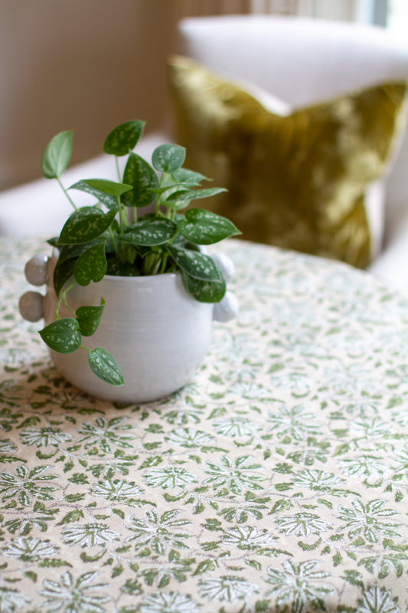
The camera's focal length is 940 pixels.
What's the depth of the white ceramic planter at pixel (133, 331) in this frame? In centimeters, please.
88.3
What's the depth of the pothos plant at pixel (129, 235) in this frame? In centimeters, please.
85.8
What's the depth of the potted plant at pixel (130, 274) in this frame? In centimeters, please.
89.1
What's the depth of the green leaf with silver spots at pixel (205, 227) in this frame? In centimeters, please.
86.5
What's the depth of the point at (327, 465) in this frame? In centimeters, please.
86.3
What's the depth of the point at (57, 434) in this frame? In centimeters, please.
88.9
